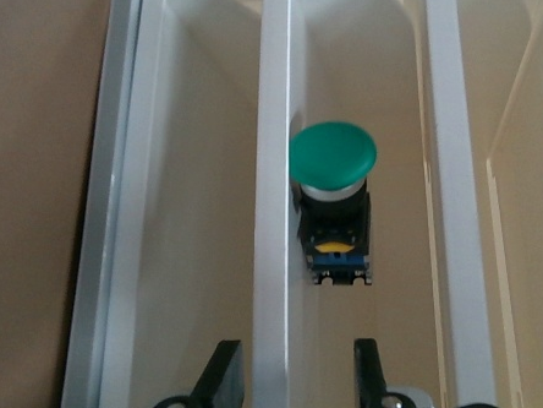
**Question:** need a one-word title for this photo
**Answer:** Button

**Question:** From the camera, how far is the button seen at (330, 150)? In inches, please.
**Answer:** Roughly 7.6 inches.

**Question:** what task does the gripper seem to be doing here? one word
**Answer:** Picking

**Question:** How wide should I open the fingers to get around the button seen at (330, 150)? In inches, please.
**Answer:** About 1.4 inches across.

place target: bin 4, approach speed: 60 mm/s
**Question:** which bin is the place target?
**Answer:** The place target is bin 4.

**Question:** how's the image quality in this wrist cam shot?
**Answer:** Soft and a bit dim

